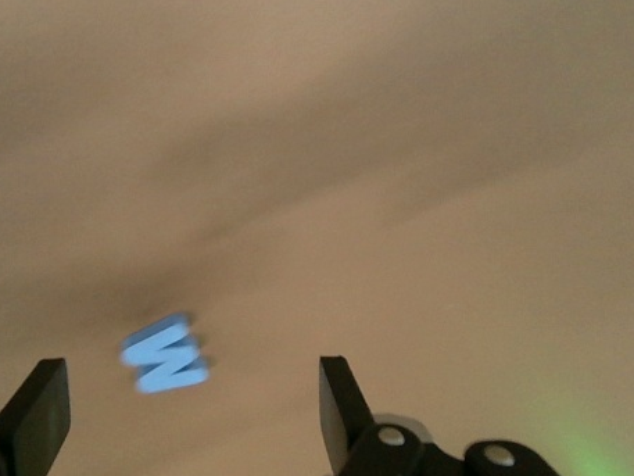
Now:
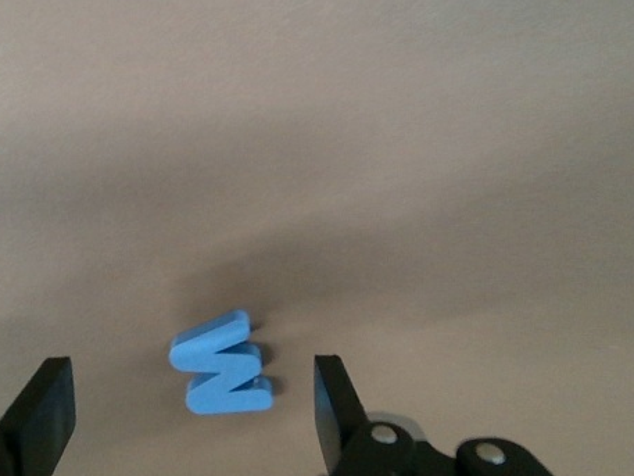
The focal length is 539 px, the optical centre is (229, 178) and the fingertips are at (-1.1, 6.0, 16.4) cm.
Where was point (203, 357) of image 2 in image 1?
[151, 353]
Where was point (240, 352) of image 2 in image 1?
[182, 345]
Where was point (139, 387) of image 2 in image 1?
[97, 380]
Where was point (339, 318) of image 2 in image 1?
[255, 308]
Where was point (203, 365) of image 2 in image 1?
[150, 359]
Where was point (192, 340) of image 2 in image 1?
[141, 342]
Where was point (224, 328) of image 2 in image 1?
[166, 330]
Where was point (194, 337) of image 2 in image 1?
[143, 340]
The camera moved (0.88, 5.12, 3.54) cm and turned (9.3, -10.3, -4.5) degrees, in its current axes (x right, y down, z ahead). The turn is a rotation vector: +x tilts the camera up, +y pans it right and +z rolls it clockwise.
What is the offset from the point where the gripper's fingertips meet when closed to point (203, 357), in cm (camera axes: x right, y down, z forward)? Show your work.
Same point in image 1: (151, 353)
Lens distortion: small
Without the rotation = (151, 353) rotated by (-9.3, 10.3, 4.5) degrees = (229, 450)
Disparity in y = 450 - 357 = 93 px
Pixels from centre = 450 - 178 = 272 px
Depth = (focal length * move down - pixels from centre * move ahead) / disparity = (539 * 5.12 - 272 * 3.54) / 93 = (2759.68 - 962.88) / 93 = 1796.8 / 93 = 19.3 cm
Right of the camera = (x - centre x) * depth / focal length = (203 - 229) * 19.3 / 539 = -0.9 cm
Down from the camera = (y - centre y) * depth / focal length = (357 - 178) * 19.3 / 539 = 6.4 cm
Offset = (right, down, depth) - fingertips = (-0.9, 6.4, 19.3) - (-1.1, 6.0, 16.4) = (0.2, 0.4, 2.9) cm
Between the fingers? no
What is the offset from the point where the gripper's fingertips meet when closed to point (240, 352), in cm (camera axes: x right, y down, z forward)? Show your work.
Same point in image 1: (182, 345)
Lens distortion: small
Without the rotation = (182, 345) rotated by (-9.3, 10.3, 4.5) degrees = (262, 446)
Disparity in y = 446 - 352 = 94 px
Pixels from centre = 446 - 178 = 268 px
Depth = (focal length * move down - pixels from centre * move ahead) / disparity = (539 * 5.12 - 268 * 3.54) / 94 = (2759.68 - 948.72) / 94 = 1810.96 / 94 = 19.3 cm
Right of the camera = (x - centre x) * depth / focal length = (240 - 229) * 19.3 / 539 = 0.4 cm
Down from the camera = (y - centre y) * depth / focal length = (352 - 178) * 19.3 / 539 = 6.2 cm
Offset = (right, down, depth) - fingertips = (0.4, 6.2, 19.3) - (-1.1, 6.0, 16.4) = (1.5, 0.2, 2.9) cm
Between the fingers? no
